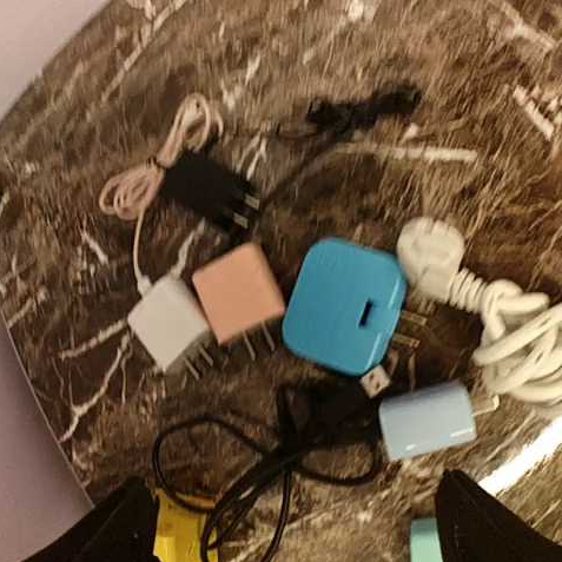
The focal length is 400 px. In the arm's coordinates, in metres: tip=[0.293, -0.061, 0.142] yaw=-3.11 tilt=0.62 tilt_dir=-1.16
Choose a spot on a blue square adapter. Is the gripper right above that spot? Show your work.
Blue square adapter: pixel (346, 301)
Spot straight below the gripper: (352, 420)
Gap right in the image ≈ -0.002 m
Gap up in the image ≈ 0.061 m
Image right, in the arm's axes = (cos(yaw), sin(yaw)) = (cos(-3.11), sin(-3.11)) = (-1.000, -0.032)
Image up, in the arm's axes = (-sin(yaw), cos(yaw)) = (0.032, -1.000)
Move = gap right × image right + gap up × image up = -0.002 × (-1.000, -0.032) + 0.061 × (0.032, -1.000) = (0.004, -0.061) m
Target = tip + move = (0.293, -0.061) + (0.004, -0.061) = (0.297, -0.122) m
Distance to move = √(0.004² + (-0.061)²) = 0.061 m
Lined up (within 0.02 m)? 0.061 ≥ 0.02, so no
